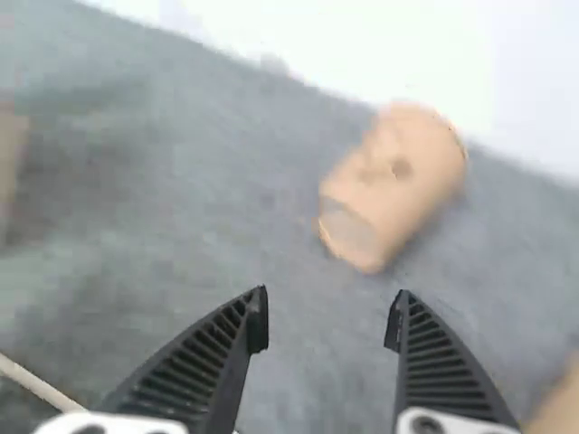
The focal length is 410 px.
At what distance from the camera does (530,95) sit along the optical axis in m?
0.292

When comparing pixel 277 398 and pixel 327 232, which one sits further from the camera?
pixel 327 232

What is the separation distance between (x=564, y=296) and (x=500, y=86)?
0.492 feet

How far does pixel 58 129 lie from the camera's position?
32.5 centimetres

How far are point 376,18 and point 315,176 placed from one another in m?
0.124

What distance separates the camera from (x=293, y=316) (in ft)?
0.782

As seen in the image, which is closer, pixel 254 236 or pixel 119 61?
pixel 254 236

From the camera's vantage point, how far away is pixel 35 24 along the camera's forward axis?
1.361ft

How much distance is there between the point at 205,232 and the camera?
27.7cm

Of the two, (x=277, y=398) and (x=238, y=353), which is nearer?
(x=238, y=353)

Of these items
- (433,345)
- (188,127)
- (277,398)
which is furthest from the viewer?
(188,127)

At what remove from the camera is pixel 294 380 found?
0.707ft

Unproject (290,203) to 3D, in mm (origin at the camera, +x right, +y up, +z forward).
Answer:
(4, 7, 297)

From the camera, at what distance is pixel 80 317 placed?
0.234 metres

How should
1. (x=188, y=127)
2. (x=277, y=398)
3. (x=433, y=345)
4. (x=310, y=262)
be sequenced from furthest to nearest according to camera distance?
1. (x=188, y=127)
2. (x=310, y=262)
3. (x=277, y=398)
4. (x=433, y=345)

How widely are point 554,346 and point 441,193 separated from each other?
0.364ft

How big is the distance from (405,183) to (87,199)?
21.4 centimetres

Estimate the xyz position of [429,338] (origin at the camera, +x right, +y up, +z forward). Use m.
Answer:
(0.035, -0.031, 0.100)

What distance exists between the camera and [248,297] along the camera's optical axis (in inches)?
4.67

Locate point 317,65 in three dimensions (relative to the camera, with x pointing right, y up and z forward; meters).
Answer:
(0.027, 0.128, 0.358)

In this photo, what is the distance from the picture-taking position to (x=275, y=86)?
1.236 ft

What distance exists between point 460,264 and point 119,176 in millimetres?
247
